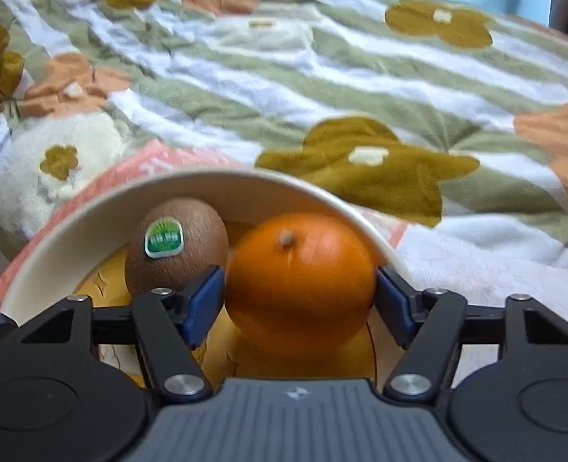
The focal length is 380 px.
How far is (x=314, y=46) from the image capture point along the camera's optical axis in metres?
0.708

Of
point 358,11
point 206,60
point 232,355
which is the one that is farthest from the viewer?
point 358,11

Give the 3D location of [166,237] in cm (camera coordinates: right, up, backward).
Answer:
(-5.3, -0.4, -16.9)

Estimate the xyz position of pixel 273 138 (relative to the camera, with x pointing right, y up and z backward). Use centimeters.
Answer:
(-1.7, 14.0, -57.3)

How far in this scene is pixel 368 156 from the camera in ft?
1.623

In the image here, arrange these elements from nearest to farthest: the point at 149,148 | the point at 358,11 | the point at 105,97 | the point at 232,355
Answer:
the point at 232,355
the point at 149,148
the point at 105,97
the point at 358,11

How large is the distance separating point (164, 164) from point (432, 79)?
56.7cm

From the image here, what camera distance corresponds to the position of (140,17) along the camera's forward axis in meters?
0.814

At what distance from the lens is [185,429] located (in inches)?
2.02

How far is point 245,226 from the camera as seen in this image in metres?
0.205

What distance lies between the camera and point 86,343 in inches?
2.83

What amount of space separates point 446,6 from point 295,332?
3.192ft

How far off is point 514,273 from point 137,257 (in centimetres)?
21.0

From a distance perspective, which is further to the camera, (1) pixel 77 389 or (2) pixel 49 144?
(2) pixel 49 144

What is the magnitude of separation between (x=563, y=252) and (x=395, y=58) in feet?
1.569

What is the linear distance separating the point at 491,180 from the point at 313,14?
565 millimetres

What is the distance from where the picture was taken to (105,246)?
20.2 cm

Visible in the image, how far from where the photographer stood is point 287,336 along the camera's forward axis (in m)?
0.126

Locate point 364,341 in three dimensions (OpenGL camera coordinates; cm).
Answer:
(3.3, -4.6, -15.2)

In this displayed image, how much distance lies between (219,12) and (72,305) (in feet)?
3.175

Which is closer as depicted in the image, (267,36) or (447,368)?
(447,368)

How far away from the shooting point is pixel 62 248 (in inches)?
7.27

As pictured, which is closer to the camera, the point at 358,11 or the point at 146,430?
the point at 146,430
